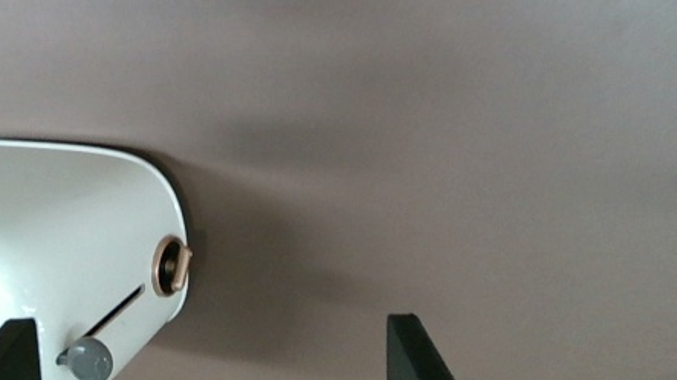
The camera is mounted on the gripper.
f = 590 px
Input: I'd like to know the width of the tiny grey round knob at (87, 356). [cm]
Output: 2.4cm
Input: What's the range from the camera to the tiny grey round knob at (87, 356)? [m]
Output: 0.291m
